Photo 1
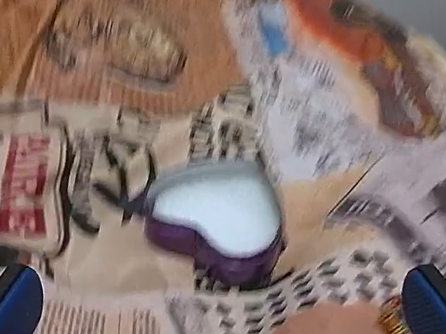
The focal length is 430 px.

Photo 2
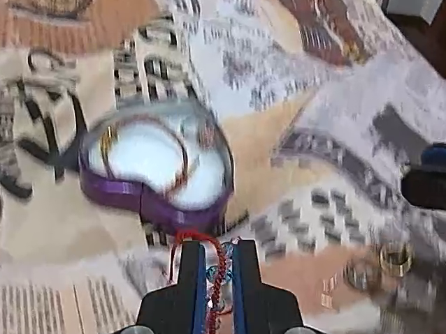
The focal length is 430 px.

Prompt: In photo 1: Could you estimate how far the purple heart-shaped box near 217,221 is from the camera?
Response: It's roughly 29.4 centimetres from the lens.

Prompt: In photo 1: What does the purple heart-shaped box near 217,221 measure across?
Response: The purple heart-shaped box near 217,221: about 9.4 centimetres.

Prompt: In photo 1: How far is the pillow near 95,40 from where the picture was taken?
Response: Maybe 55.5 centimetres.

